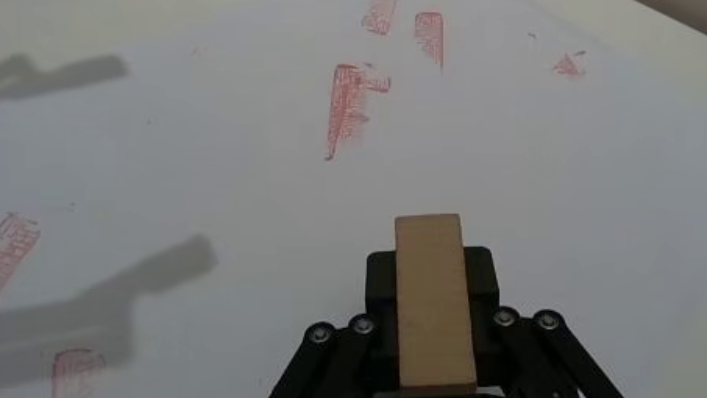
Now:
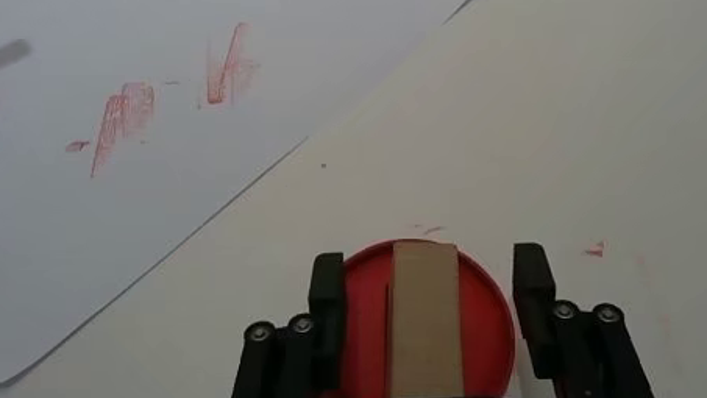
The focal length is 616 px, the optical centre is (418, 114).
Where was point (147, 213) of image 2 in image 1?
out of view
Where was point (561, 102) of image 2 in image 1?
out of view
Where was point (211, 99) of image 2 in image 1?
hidden
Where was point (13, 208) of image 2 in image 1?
out of view
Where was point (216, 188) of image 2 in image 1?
out of view
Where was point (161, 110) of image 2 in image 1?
hidden
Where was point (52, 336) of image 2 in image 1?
out of view
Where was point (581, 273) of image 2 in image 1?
out of view
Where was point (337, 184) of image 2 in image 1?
out of view
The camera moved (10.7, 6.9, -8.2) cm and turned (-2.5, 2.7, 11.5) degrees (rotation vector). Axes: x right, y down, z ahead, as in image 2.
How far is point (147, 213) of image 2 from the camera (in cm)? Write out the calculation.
Match in image 1: out of view, so can't triangulate
Depth ~ 22.6 cm
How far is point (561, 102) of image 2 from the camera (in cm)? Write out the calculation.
Match in image 1: out of view, so can't triangulate
Depth ~ 27.4 cm
